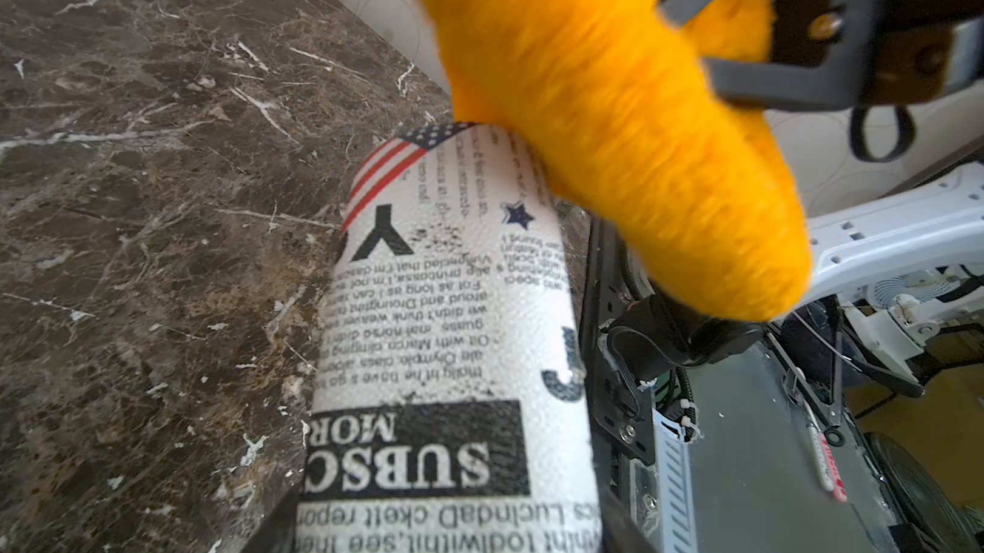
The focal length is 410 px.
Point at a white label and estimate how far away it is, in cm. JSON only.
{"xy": [451, 530], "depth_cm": 6.9}
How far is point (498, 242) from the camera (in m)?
0.095
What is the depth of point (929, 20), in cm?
11.6
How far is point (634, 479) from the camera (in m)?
0.327
